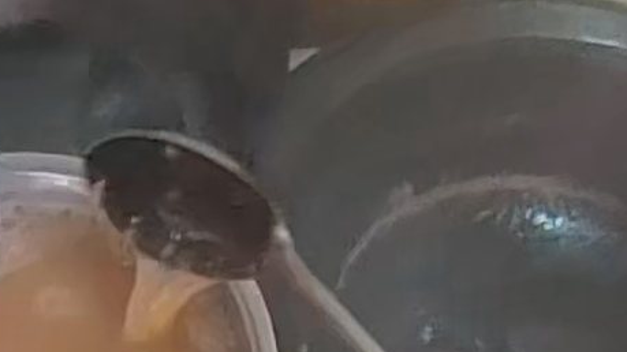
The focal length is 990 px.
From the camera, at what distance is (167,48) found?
34.57 inches

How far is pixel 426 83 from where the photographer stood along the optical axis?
91.5 cm

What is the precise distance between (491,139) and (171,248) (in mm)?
457

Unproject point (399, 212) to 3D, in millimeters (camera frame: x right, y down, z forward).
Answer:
(78, 33, 908)

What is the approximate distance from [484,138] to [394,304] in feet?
0.596

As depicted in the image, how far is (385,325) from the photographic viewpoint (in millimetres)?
853

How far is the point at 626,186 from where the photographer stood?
93.6 cm

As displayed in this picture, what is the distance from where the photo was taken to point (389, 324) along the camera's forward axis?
0.853 metres

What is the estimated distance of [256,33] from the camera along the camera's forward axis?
31.94 inches

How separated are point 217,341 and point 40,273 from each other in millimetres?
113

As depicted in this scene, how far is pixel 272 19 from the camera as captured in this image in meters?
0.807

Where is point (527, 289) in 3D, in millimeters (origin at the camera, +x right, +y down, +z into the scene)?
(206, 110, 963)

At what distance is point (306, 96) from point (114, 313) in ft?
1.018

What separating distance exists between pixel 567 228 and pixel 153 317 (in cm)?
51.6

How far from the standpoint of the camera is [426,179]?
0.924 meters

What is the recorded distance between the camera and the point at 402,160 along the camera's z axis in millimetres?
929

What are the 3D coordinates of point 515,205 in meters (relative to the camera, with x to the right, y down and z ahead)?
(0.194, 0.028, 0.961)

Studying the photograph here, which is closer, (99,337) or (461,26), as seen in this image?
(99,337)
